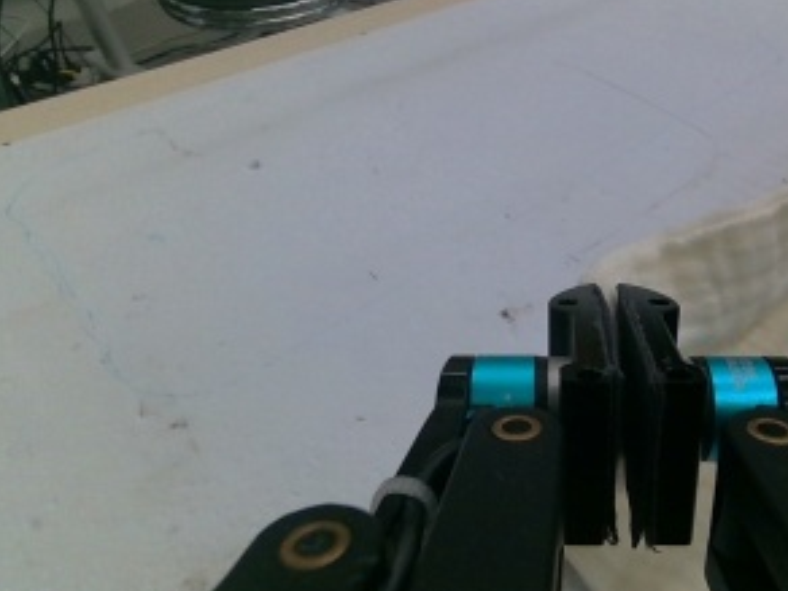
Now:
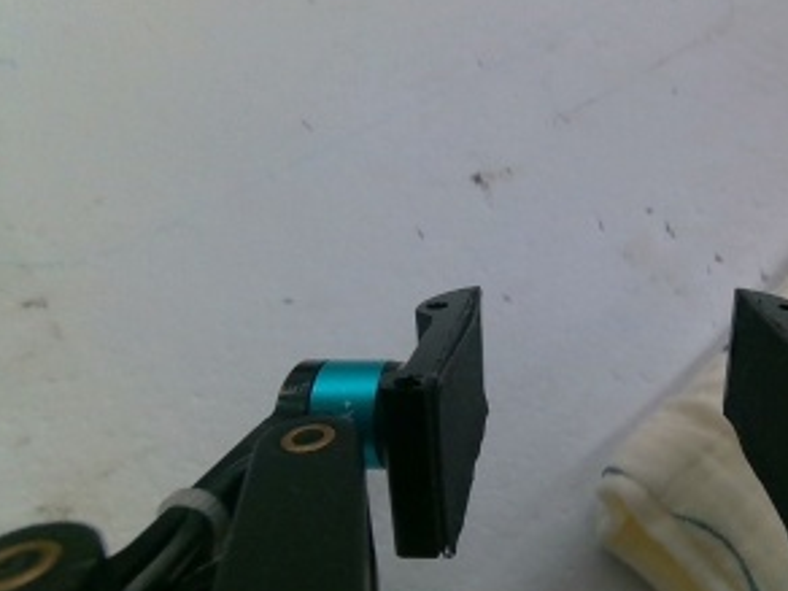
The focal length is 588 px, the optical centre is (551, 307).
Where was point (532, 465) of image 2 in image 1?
hidden
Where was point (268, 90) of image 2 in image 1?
[343, 248]
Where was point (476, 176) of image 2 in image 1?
[503, 312]
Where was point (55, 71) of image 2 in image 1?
[189, 242]
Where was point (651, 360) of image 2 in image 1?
hidden
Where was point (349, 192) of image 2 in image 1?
[405, 329]
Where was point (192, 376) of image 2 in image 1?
[291, 479]
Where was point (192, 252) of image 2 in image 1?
[289, 381]
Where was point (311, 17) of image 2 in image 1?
[376, 185]
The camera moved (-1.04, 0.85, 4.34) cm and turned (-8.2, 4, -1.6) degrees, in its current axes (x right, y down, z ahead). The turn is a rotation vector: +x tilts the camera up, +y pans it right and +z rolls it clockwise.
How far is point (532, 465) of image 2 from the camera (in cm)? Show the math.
In image 1: hidden, so can't triangulate
Depth by eye ~ 13.1 cm
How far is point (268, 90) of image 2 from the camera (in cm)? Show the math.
In image 1: (343, 248)
Lens distortion: small
Corrected for the turn = (343, 248) rotated by (8.2, -4, 1.6) degrees = (292, 151)
Shift in y = 151 - 90 = 61 px
Pixels from centre = 151 - 307 = -156 px
Depth = (focal length * move down - pixels from centre * move ahead) / shift = (588 * 0.85 - (-156) * 4.34) / 61 = (499.8 - (-677.04)) / 61 = 1176.84 / 61 = 19.3 cm
